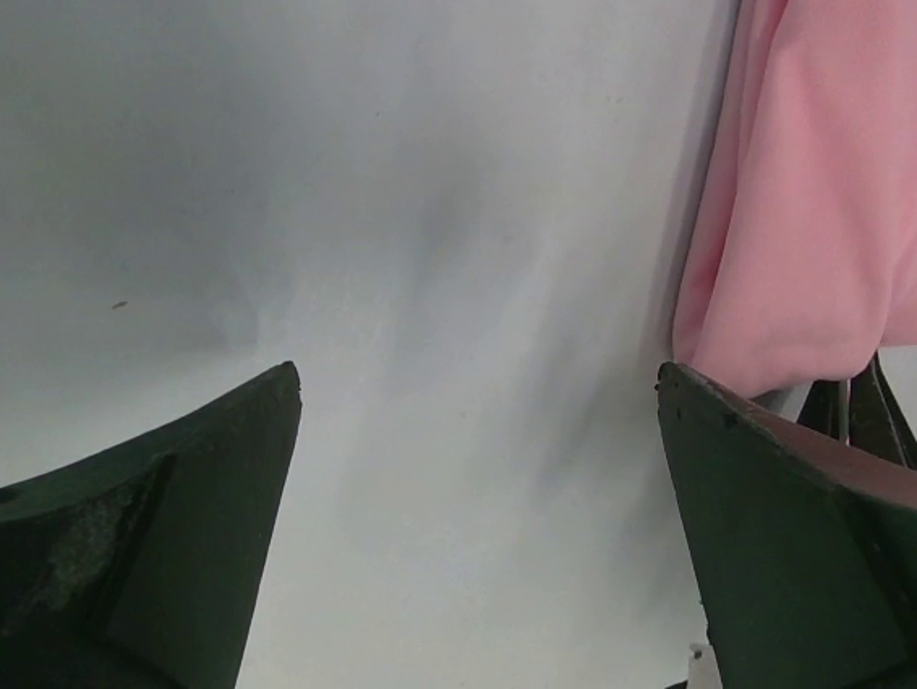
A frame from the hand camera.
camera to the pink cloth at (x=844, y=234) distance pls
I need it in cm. 22.0
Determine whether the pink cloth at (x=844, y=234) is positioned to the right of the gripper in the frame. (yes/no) yes
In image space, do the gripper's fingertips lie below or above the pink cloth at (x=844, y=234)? below
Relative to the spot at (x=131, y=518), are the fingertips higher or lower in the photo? higher
